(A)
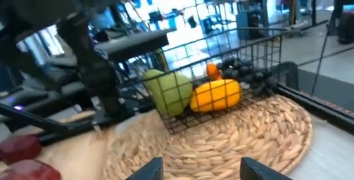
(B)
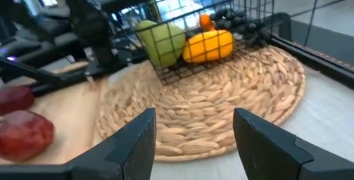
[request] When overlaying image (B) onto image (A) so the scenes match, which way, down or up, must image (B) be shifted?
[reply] down
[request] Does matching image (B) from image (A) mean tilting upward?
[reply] no
